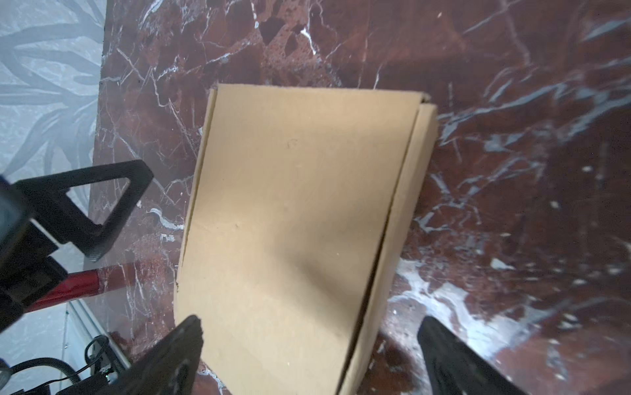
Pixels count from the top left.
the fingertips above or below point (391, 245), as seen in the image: Below
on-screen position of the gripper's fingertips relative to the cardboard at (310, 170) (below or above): Below
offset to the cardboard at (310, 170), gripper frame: Right by 3 millimeters, up by 46 millimeters, forward by 52 millimeters
